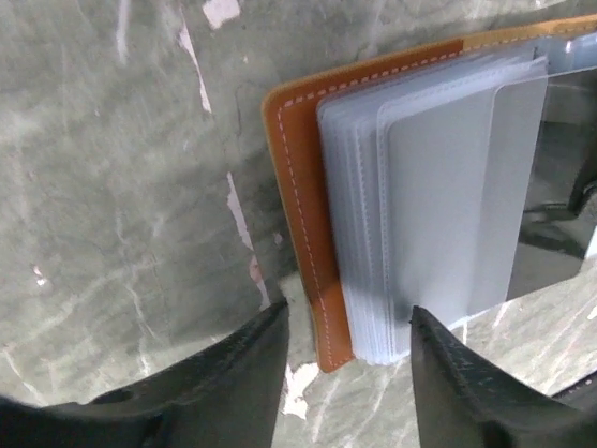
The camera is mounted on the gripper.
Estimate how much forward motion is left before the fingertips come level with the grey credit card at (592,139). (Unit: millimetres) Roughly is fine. ~42 millimetres
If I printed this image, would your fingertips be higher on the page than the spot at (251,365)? Yes
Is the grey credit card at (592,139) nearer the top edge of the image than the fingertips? Yes
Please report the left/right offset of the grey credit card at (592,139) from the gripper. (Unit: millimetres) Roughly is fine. Right by 77 millimetres
